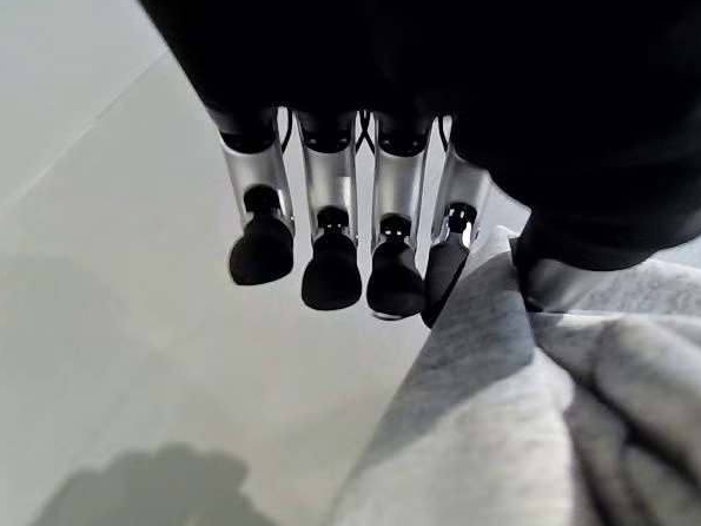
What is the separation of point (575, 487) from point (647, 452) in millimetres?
19

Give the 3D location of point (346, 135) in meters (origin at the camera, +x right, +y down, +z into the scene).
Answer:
(-0.001, -0.041, 0.122)

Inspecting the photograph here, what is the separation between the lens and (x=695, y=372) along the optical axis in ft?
0.225

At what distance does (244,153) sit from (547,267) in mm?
90

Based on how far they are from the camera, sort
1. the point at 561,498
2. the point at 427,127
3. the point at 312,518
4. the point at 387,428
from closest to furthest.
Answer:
the point at 561,498, the point at 387,428, the point at 427,127, the point at 312,518

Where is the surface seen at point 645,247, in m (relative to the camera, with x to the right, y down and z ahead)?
(0.056, -0.003, 0.069)

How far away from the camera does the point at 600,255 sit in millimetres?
77

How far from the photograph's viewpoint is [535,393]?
0.073 metres

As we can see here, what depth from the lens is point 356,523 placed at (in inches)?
2.66

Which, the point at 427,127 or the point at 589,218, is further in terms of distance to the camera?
the point at 427,127

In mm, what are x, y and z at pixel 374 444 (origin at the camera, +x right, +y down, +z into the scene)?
(5, 41, 81)

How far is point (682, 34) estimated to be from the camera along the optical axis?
0.139 feet

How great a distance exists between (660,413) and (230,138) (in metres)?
0.122

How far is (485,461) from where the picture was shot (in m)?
0.064

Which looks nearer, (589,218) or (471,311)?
(589,218)

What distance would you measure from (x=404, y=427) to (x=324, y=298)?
0.051 m

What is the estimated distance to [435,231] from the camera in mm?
146

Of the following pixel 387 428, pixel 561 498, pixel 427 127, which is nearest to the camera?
pixel 561 498

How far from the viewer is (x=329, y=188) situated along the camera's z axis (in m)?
0.132

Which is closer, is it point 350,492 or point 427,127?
point 350,492

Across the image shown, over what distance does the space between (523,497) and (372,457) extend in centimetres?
3.1

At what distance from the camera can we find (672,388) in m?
0.068
